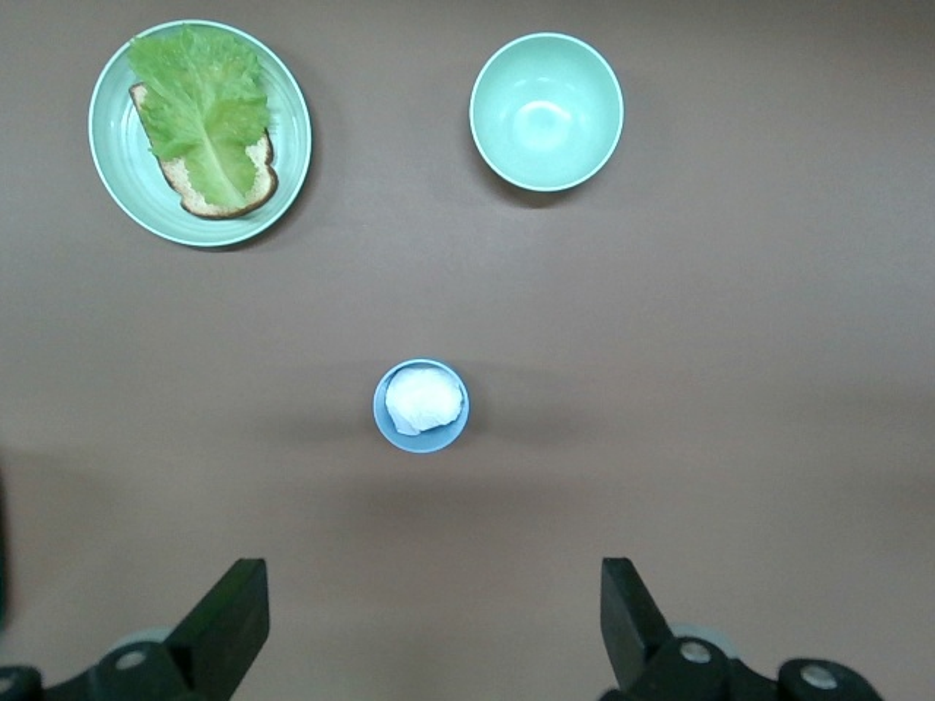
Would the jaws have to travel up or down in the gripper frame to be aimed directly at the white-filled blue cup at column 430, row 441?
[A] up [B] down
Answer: B
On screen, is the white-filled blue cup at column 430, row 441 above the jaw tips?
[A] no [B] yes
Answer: B
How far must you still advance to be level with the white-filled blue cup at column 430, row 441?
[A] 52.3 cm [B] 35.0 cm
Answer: B
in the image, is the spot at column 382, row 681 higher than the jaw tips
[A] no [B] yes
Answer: A
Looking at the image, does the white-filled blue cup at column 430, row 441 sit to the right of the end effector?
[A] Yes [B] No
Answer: B
